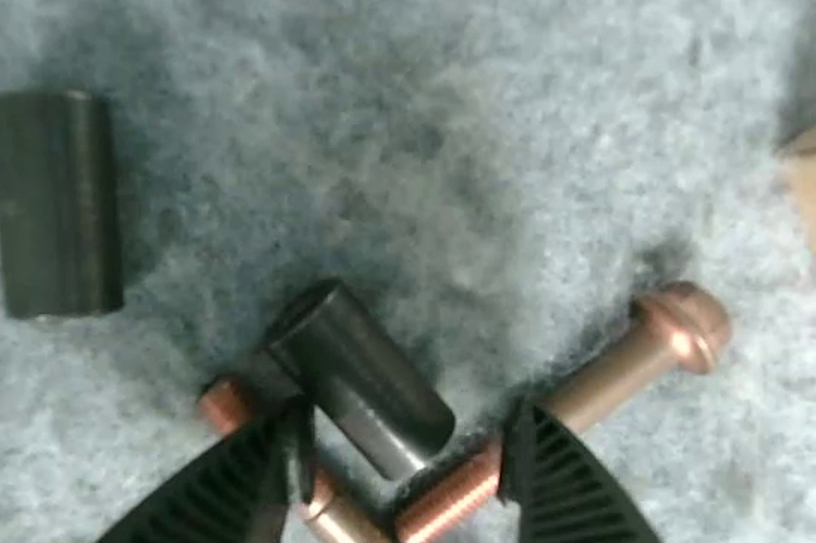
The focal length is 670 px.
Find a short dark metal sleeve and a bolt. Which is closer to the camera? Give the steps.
Short dark metal sleeve: pixel (53, 163), depth ≈ 10.2 cm
Bolt: pixel (681, 325), depth ≈ 13.3 cm
Comparison: 10.2 < 13.3
Closer to the camera: short dark metal sleeve
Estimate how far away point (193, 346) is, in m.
0.122
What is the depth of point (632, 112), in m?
0.137
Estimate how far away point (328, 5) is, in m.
0.119
